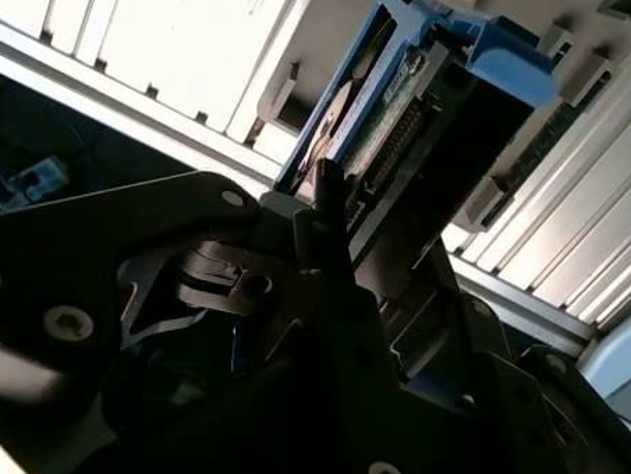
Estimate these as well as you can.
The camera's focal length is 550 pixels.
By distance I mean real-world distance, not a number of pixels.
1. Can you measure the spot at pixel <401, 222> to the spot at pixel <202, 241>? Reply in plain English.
Straight-line distance, the spot at pixel <401, 222> to the spot at pixel <202, 241>: 46 mm.
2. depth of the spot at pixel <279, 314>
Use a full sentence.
In this image, the depth of the spot at pixel <279, 314> is roughly 109 mm.
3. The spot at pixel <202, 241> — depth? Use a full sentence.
Measured from the camera, the spot at pixel <202, 241> is 105 mm away.
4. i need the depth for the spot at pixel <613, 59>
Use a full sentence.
The z-distance from the camera to the spot at pixel <613, 59> is 379 mm.
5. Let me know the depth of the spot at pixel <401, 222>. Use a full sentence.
The camera sees the spot at pixel <401, 222> at a depth of 126 mm.
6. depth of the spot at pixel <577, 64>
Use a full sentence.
The spot at pixel <577, 64> lies at roughly 384 mm from the camera.
